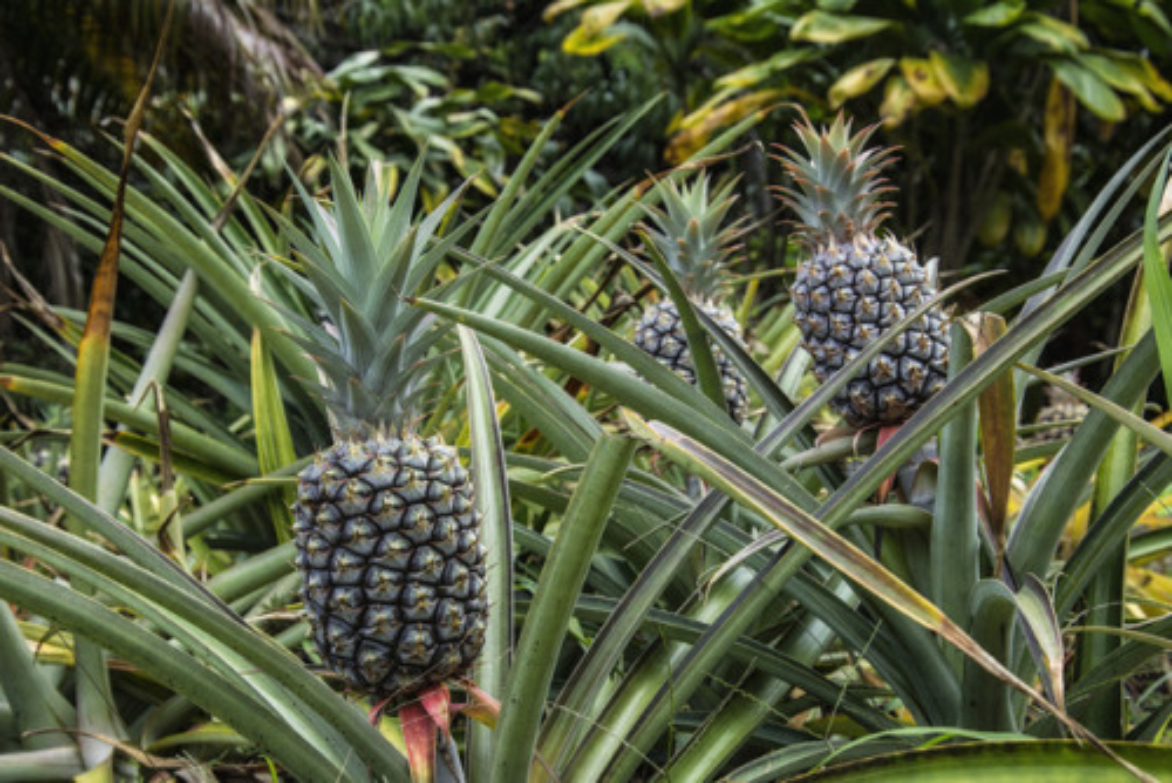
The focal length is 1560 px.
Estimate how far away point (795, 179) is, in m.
1.19
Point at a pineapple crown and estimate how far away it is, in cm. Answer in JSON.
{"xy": [369, 298], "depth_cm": 95.3}
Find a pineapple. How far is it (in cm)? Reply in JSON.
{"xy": [380, 463], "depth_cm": 93.0}
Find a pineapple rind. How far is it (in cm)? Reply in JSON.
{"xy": [392, 563], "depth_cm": 92.6}
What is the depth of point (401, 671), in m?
0.95
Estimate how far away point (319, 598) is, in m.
0.93
